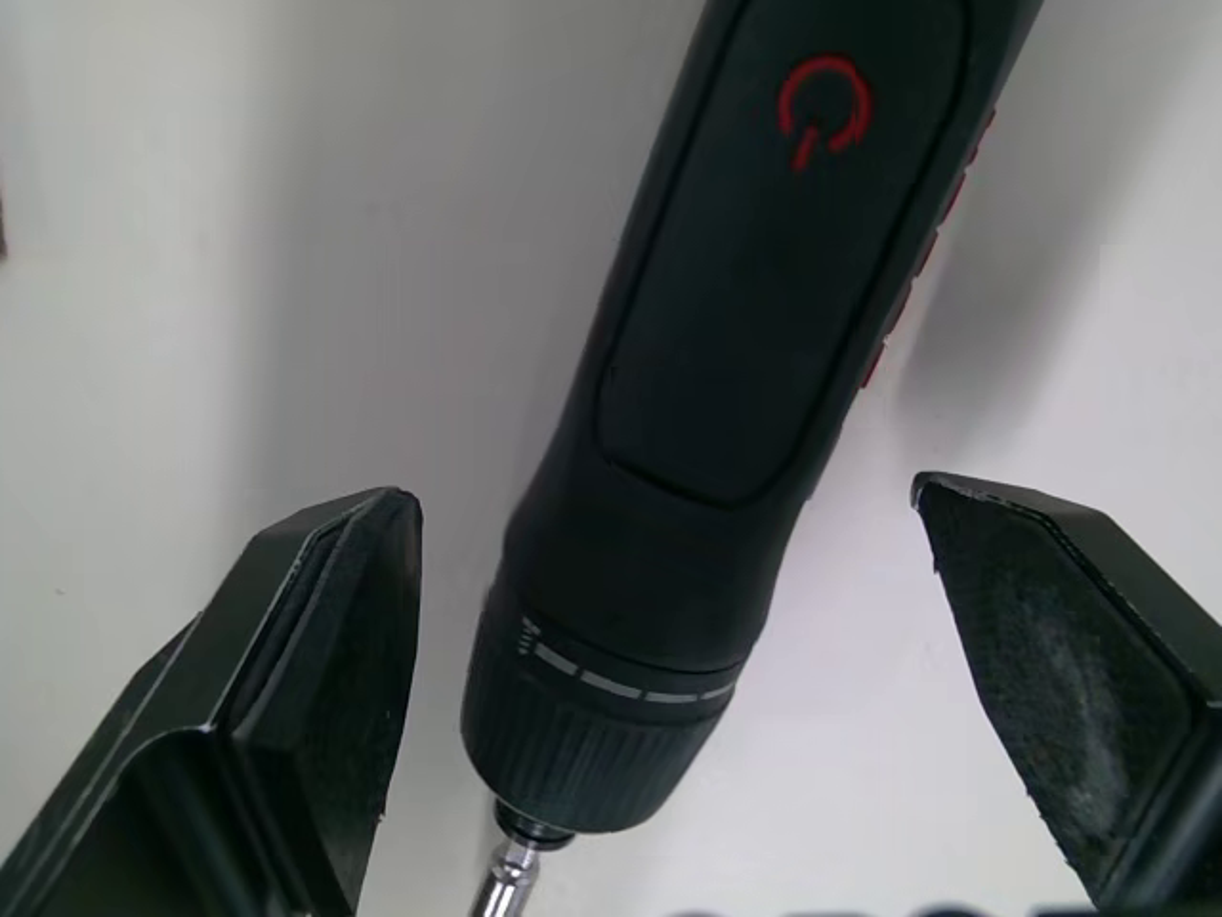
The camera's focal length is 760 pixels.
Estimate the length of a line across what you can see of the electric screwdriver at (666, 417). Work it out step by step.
True size: about 3.2 cm
Opposite edges: (576, 378), (814, 481)
Apparent size = sqrt((814 - 576)^2 + (481 - 378)^2) = 259 px
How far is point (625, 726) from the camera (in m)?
0.100
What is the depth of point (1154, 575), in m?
0.068
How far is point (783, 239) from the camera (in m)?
0.083
